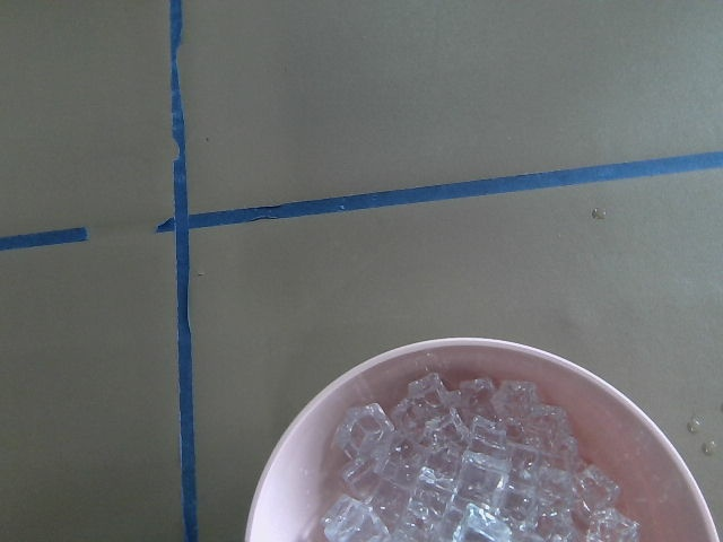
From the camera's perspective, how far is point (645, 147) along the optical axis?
0.330 m

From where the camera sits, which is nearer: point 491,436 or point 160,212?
point 491,436

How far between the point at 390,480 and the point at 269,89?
0.269 m

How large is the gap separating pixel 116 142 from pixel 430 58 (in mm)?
233

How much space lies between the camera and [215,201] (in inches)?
14.38

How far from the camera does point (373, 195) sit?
0.350m

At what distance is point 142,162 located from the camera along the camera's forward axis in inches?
14.82

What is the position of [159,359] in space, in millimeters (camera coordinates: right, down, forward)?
(-139, 62, 358)

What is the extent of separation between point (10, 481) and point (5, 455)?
0.060 ft

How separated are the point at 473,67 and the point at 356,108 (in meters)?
0.083

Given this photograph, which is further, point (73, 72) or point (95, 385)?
point (73, 72)

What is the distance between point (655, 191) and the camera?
0.326 metres

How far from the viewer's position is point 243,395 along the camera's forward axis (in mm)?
347

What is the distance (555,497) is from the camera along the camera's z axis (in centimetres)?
27.3

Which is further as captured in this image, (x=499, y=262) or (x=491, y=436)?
(x=499, y=262)

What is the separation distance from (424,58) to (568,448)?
0.858ft

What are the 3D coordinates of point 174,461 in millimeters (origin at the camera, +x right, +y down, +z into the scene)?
(-126, 128, 348)

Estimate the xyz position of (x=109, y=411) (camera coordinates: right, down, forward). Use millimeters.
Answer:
(-174, 98, 358)

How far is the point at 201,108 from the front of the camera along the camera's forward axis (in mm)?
375

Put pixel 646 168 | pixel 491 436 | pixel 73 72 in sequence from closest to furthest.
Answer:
1. pixel 491 436
2. pixel 646 168
3. pixel 73 72

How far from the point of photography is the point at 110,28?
39.3cm

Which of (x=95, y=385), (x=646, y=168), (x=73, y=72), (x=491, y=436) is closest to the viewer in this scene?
(x=491, y=436)

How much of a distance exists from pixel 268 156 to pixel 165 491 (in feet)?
0.776
